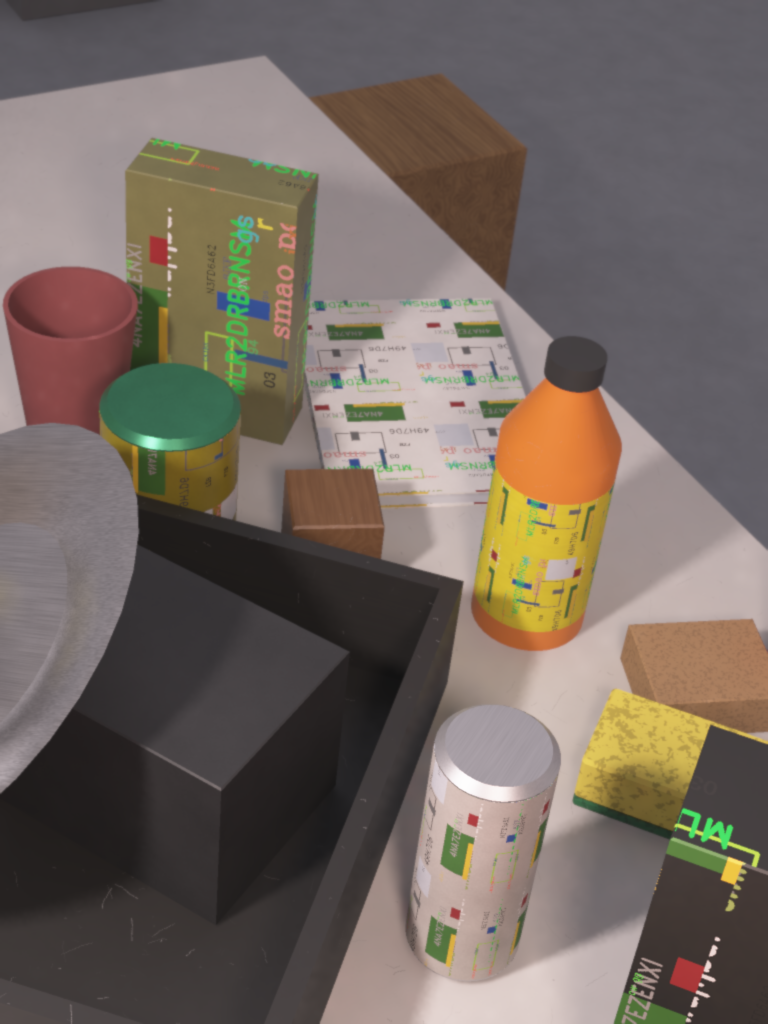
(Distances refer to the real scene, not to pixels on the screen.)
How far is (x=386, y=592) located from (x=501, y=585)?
7.6 centimetres

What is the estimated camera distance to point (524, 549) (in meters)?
0.90

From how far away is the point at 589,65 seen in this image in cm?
305.4

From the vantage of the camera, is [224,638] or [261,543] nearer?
[224,638]

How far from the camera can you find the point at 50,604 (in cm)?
75.7

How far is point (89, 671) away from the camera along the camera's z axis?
0.70m

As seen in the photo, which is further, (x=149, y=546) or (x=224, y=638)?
(x=149, y=546)

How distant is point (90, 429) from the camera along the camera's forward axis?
100.0 centimetres

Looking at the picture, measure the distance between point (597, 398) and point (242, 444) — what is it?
0.905 feet

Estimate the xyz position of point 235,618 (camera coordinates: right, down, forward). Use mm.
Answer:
(-69, 50, 808)

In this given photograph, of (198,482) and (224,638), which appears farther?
(198,482)

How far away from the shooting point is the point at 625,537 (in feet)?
3.37

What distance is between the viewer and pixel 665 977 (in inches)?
24.94

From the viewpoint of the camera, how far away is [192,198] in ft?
3.18

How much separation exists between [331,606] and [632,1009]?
309 millimetres

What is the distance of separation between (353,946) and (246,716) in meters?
0.12

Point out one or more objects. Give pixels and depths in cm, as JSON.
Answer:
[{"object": "cup", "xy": [69, 365], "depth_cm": 96.0}, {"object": "box", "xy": [223, 273], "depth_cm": 99.6}]

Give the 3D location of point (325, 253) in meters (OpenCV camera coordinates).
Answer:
(-0.042, -0.184, 1.234)
